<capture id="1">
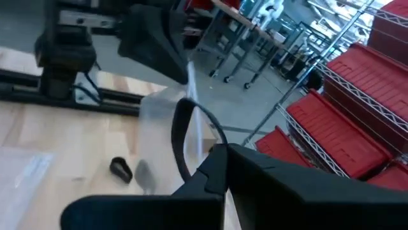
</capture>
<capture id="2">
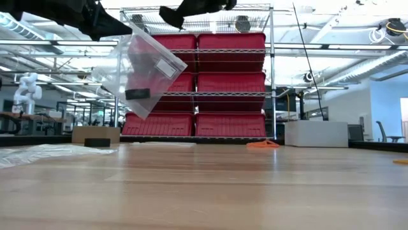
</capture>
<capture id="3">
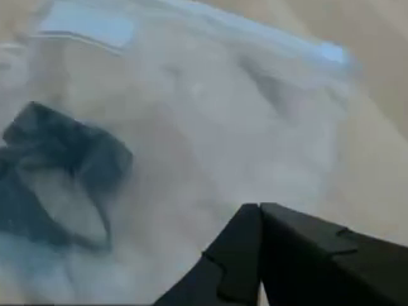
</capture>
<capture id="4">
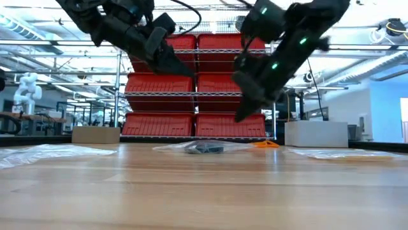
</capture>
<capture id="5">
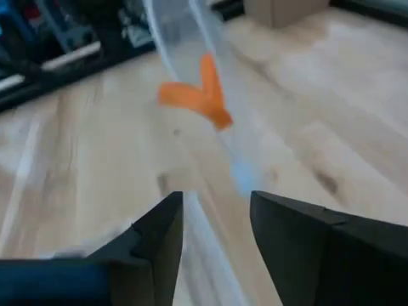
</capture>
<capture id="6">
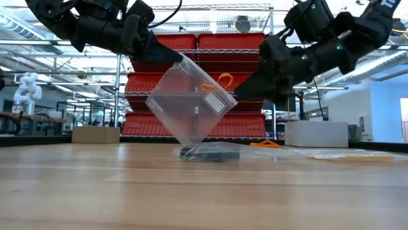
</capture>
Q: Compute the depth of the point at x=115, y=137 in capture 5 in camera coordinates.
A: 351mm
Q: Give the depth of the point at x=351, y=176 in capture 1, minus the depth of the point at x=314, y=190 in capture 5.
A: 782mm
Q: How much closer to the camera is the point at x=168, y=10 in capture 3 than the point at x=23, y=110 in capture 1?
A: 166mm
